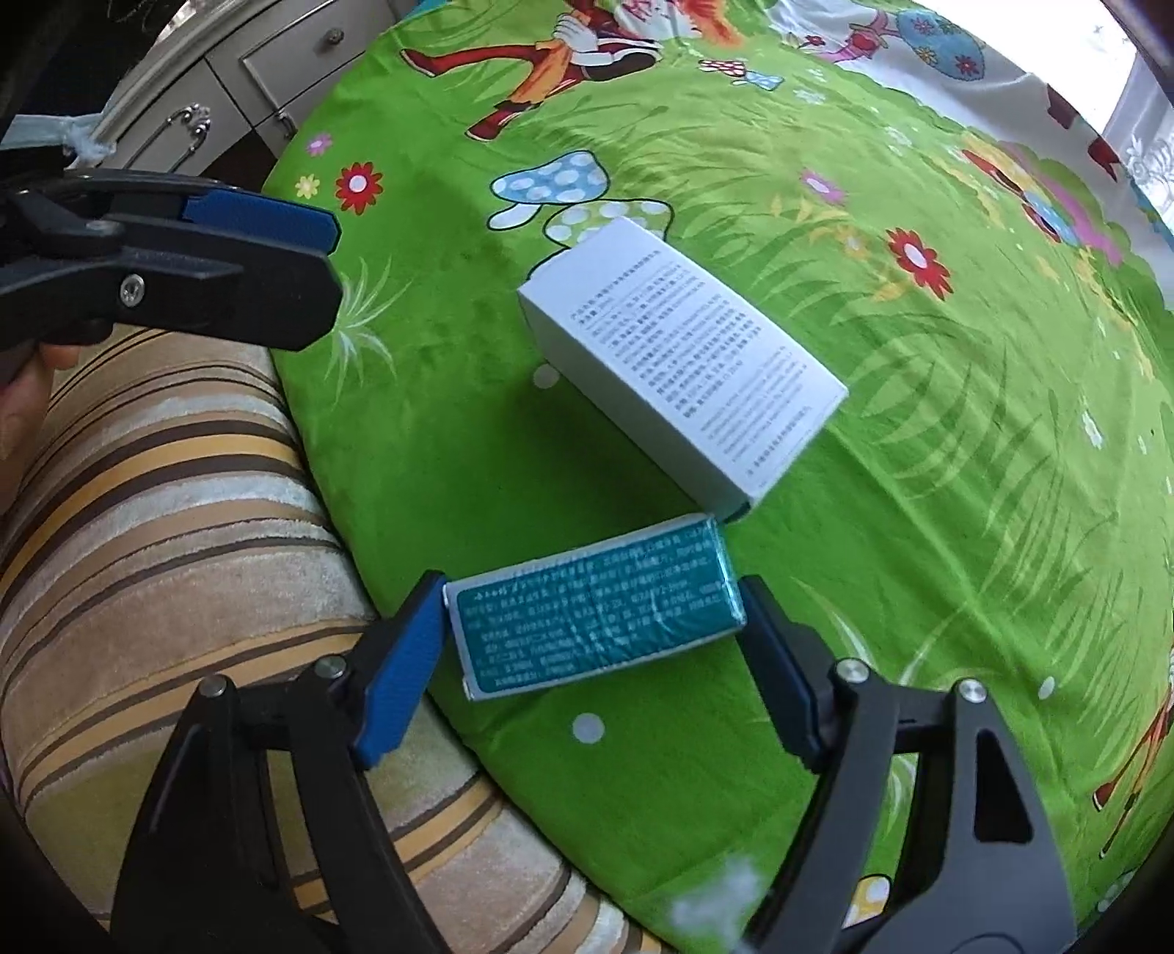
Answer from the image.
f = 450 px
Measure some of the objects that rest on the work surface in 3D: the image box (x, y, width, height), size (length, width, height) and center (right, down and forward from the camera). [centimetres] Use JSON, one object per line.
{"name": "white box", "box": [519, 219, 328, 301], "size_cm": [8.0, 4.4, 3.8], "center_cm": [2.4, -2.9, 12.2]}

